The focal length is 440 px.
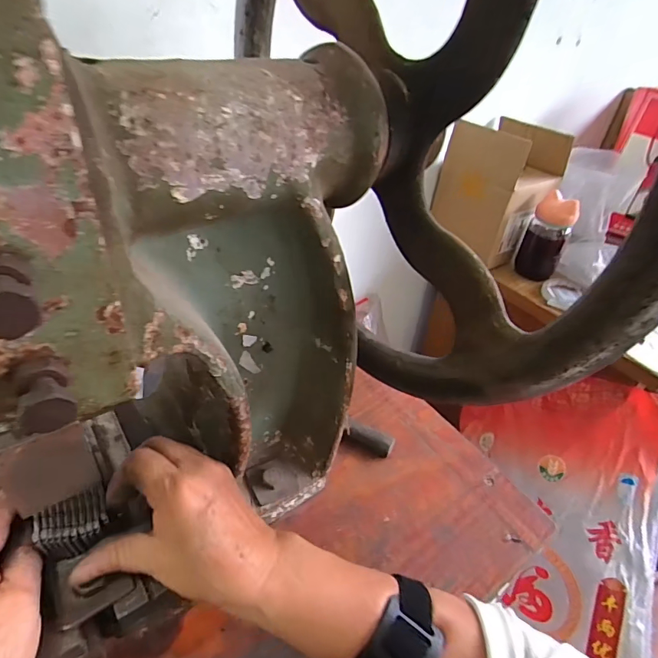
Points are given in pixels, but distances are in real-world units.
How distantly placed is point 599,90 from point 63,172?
1054 millimetres

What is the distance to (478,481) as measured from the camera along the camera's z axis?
0.460 meters

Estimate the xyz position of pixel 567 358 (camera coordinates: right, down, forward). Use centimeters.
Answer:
(13.1, 1.6, 24.3)

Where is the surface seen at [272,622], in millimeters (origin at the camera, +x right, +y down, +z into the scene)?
(-31, 162, 244)

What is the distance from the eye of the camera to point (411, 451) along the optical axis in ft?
1.584

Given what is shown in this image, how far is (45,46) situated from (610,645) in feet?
3.083

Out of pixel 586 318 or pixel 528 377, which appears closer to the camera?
pixel 586 318

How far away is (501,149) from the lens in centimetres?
71.3

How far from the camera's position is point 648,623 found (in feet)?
2.201

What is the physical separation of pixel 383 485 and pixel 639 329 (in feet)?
0.994

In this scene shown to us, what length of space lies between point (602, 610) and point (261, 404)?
0.674m

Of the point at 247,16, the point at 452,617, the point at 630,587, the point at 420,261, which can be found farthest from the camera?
the point at 630,587

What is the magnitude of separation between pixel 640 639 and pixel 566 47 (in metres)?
1.026

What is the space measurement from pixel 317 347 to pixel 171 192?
0.669 ft

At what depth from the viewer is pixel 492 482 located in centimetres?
46.1

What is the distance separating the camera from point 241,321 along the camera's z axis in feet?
1.077

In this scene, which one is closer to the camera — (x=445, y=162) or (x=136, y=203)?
(x=136, y=203)

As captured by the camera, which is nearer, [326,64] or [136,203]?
[136,203]

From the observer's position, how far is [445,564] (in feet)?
1.297

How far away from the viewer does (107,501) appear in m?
0.276

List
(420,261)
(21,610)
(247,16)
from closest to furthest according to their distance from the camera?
(21,610), (420,261), (247,16)

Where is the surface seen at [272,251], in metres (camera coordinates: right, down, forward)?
(-0.040, -0.055, 0.309)

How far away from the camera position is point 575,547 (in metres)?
0.728
